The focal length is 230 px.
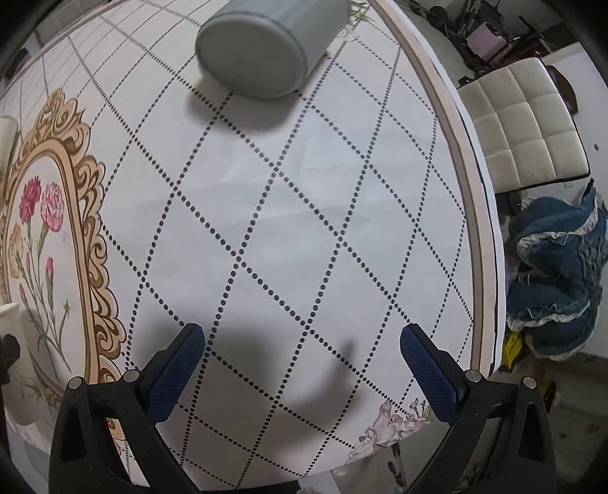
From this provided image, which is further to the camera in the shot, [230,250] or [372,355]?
[372,355]

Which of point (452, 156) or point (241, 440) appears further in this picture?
point (452, 156)

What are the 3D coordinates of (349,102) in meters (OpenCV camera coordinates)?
(0.039, -0.127, 0.158)

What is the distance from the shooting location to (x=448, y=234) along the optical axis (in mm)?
180

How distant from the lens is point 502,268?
7.95 inches

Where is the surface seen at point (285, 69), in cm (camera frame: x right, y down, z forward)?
(-0.9, -11.0, 10.4)

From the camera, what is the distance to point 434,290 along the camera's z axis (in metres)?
0.176

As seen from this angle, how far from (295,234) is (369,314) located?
0.258 ft

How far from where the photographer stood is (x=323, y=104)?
0.154 metres

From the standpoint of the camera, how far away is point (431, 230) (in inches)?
6.88

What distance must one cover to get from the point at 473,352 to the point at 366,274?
176 millimetres

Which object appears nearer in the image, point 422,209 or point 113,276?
point 113,276

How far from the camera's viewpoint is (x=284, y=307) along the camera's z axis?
149 mm

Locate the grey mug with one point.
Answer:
[265, 45]

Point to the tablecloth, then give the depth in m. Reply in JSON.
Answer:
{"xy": [304, 227], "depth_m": 0.152}

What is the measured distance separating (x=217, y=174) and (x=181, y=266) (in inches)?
2.50

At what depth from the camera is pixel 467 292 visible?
187 mm

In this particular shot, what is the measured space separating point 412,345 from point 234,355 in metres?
0.110

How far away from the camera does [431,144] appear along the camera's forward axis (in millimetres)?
176
